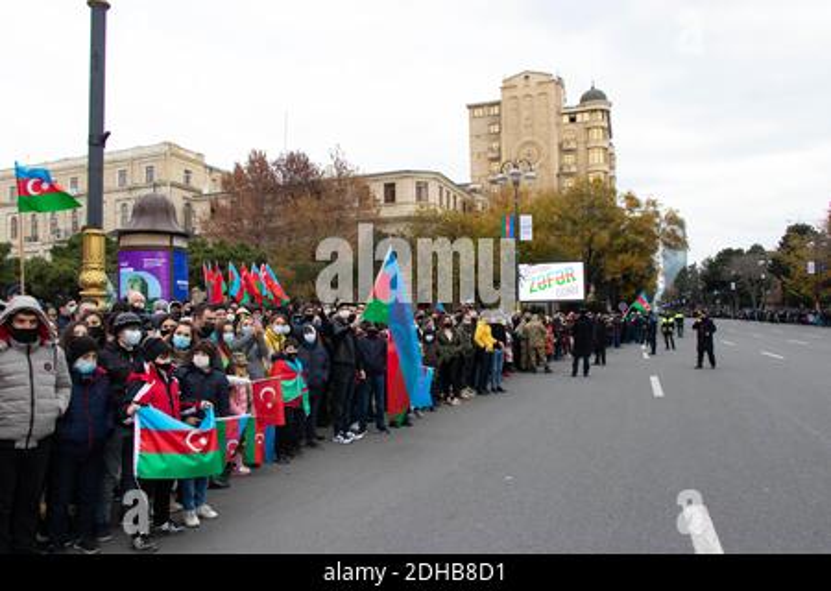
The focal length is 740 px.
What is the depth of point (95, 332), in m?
6.570
